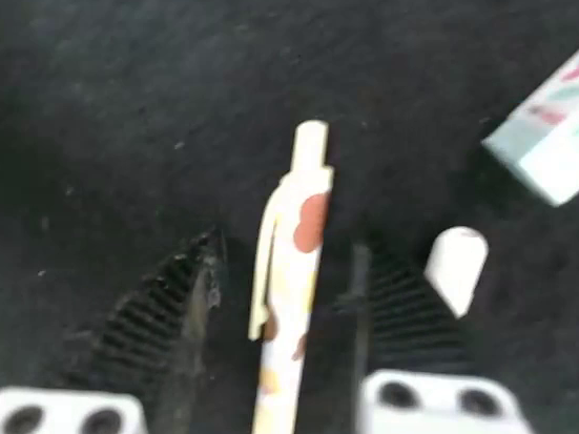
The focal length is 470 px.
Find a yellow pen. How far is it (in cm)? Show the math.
Pixel: (292, 221)
Edges: (255, 275), (314, 284)
Size in the image = sqrt((314 - 255)^2 + (284 - 275)^2) = 60 px
Real size ≈ 1.6 cm
Depth = focal length * real size / size in the image = 470 * 1.6 / 60 = 12.5 cm
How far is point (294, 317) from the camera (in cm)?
12.7
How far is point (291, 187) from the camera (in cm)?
11.8
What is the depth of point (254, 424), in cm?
14.7
